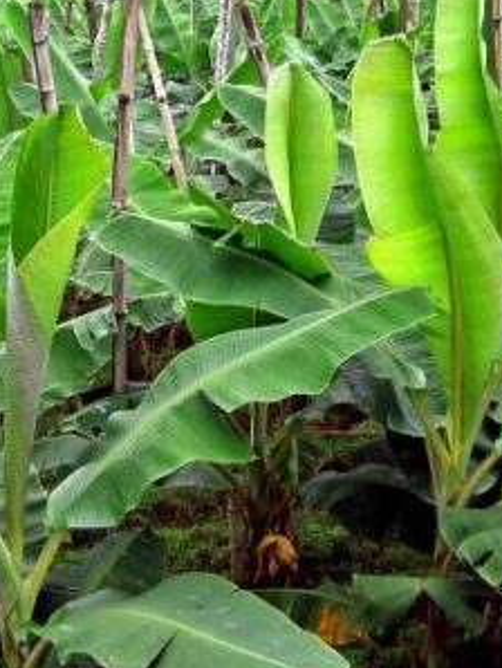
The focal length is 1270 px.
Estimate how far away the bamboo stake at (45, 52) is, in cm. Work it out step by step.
Edge pixels: (35, 1), (49, 114)
Real span ~ 35.0 cm
Span in the image = sqrt((49 - 35)**2 + (114 - 1)**2) = 114 px
Depth = focal length * real span / span in the image = 1270 * 35.0 / 114 = 389.9 cm
